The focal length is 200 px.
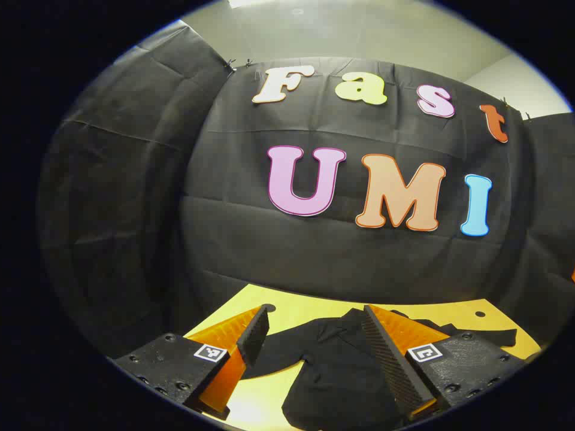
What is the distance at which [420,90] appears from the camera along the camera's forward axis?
1.811 feet

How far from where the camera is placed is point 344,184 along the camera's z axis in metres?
0.650

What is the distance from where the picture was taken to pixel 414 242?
0.582m

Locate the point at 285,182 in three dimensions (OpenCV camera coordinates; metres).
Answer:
(-0.010, -0.142, 0.704)

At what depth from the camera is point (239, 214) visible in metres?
0.743

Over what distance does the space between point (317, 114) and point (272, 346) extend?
2.948ft

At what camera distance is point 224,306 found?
501 mm

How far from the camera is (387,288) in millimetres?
610

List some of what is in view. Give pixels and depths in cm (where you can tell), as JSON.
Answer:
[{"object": "black garment", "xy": [332, 366]}, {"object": "table", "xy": [306, 311], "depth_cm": 52.7}]

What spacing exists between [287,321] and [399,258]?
1.547 feet

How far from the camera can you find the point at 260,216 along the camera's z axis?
0.726 m

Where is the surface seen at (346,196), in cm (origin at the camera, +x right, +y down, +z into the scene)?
(21.0, -7.8, 65.0)

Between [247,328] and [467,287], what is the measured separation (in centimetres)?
93.2

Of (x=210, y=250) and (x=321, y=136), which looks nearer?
(x=321, y=136)

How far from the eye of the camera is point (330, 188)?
0.660 m

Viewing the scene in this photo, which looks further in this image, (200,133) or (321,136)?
(200,133)

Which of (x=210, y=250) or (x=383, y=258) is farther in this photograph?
(x=210, y=250)

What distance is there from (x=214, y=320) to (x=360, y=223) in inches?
23.49
